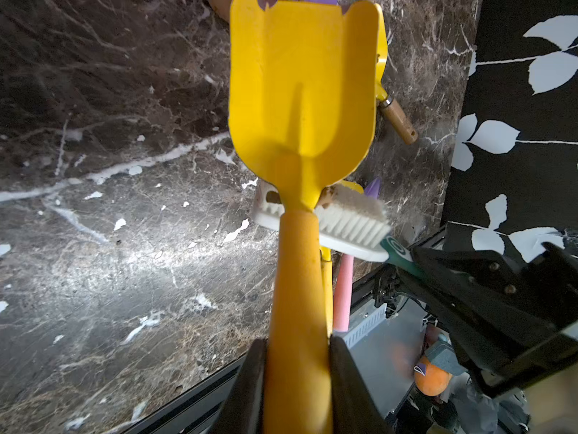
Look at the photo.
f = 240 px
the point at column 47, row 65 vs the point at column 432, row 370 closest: The point at column 47, row 65.
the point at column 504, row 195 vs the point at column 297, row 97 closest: The point at column 297, row 97.
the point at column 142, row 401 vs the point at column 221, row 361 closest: The point at column 142, row 401.
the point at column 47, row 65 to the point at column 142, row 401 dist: 23.6cm.
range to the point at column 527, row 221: 59.8cm.
